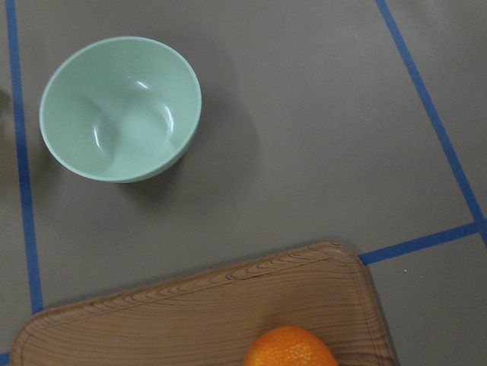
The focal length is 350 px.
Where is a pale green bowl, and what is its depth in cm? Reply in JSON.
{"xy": [120, 104], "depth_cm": 35.4}
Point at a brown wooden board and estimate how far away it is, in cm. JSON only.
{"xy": [200, 319], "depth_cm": 29.3}
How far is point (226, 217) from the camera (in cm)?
32.7
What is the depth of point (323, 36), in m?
0.381
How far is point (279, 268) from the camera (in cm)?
30.4
